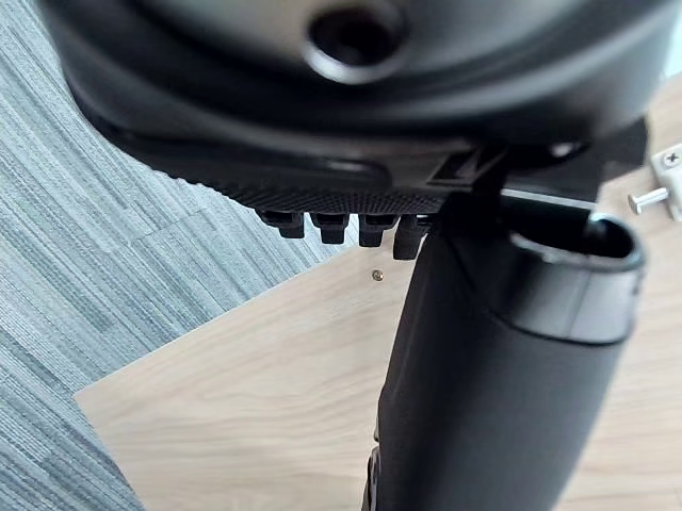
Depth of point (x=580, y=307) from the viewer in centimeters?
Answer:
4.0
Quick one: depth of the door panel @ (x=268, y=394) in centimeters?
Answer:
28.2
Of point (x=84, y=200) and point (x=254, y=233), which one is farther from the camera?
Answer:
point (x=254, y=233)
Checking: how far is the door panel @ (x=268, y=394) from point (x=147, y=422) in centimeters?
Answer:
22.0
